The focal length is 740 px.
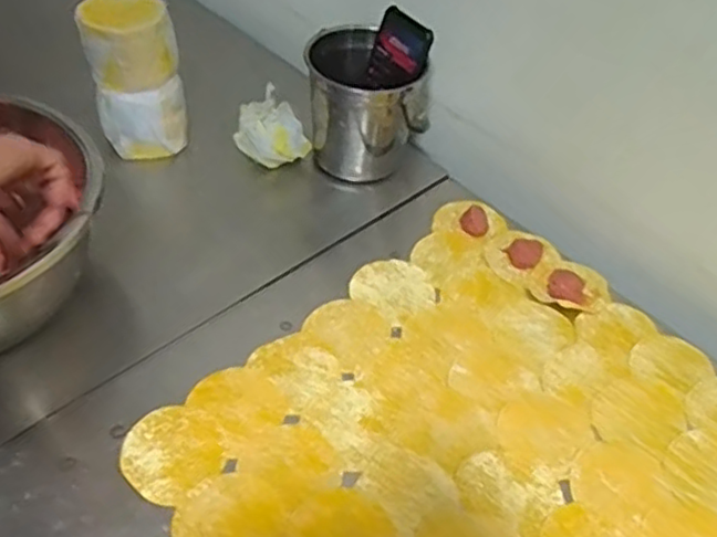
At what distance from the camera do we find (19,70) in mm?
1575

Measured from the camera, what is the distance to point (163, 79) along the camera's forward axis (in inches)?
32.20

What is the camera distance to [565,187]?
36.61 inches

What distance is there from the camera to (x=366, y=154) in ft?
2.762

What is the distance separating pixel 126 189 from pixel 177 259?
11.6 cm

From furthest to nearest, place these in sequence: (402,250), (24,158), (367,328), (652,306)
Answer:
(652,306) → (402,250) → (367,328) → (24,158)

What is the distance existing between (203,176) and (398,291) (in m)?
0.290

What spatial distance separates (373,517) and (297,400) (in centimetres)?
12.2

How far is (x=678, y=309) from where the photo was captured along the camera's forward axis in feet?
2.959

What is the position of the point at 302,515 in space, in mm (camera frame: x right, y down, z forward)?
(-44, 194, 579)

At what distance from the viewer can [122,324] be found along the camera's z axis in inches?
28.21

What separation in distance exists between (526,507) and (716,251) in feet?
1.483

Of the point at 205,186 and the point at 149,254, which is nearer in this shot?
the point at 149,254

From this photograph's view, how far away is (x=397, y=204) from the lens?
2.757 ft

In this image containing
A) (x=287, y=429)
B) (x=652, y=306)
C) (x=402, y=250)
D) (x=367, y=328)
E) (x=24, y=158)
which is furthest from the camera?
(x=652, y=306)

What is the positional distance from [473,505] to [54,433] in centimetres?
34.6

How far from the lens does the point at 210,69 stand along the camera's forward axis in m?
1.299

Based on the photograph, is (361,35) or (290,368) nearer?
(290,368)

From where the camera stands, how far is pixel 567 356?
0.699 m

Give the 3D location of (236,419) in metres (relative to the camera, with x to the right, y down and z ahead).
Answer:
(-0.104, 0.129, 0.630)

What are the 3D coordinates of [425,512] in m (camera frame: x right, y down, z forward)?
(0.053, 0.195, 0.590)

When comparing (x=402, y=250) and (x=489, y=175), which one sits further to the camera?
(x=489, y=175)

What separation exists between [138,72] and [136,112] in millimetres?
43
